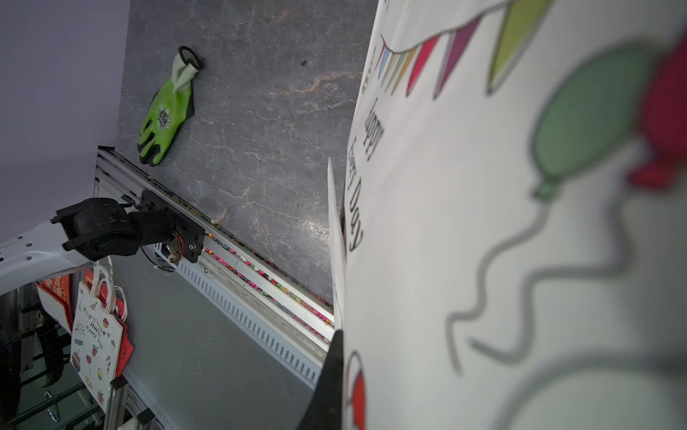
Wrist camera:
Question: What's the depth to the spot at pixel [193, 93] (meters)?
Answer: about 0.446 m

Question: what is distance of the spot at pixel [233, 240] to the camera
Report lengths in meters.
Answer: about 0.433 m

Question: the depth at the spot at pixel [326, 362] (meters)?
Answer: about 0.077 m

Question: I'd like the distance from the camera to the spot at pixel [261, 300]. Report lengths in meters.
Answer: about 0.420 m

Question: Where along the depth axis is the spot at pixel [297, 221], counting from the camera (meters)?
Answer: about 0.374 m

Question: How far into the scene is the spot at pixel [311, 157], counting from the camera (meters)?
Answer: about 0.356 m

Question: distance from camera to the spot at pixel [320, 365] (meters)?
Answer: about 0.377 m

